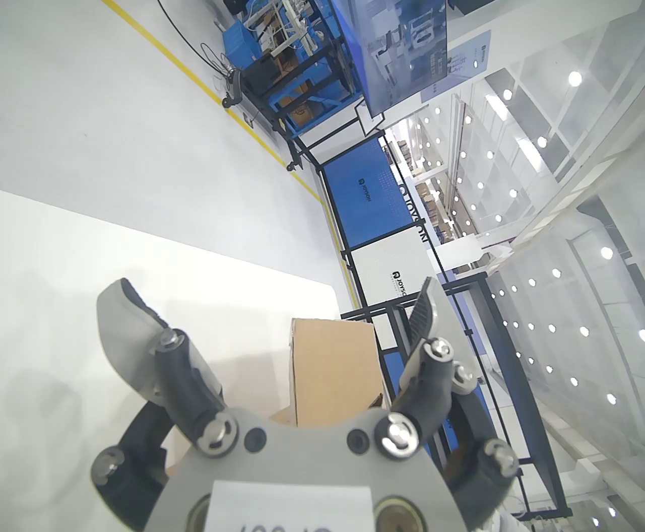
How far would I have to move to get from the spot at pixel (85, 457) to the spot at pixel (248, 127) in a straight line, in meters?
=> 2.6
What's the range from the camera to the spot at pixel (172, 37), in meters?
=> 1.6
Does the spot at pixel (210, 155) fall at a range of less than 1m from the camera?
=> nope
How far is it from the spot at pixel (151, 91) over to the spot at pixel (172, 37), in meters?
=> 0.8
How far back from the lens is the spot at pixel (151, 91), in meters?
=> 1.3
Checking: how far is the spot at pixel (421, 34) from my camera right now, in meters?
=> 1.9
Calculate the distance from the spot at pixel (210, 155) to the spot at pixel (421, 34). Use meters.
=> 2.0
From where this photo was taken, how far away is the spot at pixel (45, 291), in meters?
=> 0.2
